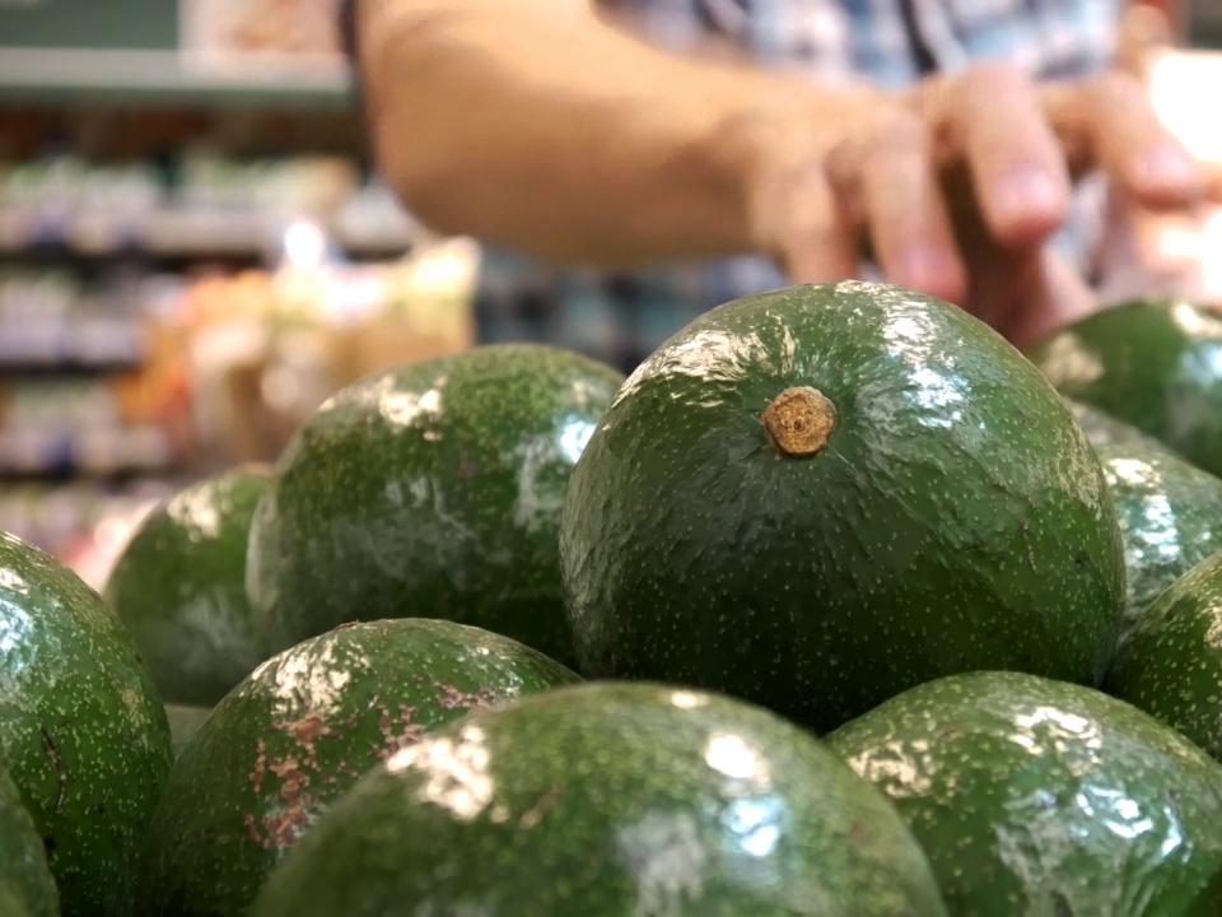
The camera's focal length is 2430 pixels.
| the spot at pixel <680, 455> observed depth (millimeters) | 377 |
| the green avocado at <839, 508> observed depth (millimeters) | 374 |
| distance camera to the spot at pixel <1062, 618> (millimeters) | 379 |
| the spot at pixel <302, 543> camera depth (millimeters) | 429 |
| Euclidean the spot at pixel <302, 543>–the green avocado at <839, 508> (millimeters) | 110 |
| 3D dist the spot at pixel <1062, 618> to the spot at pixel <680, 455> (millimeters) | 65 |
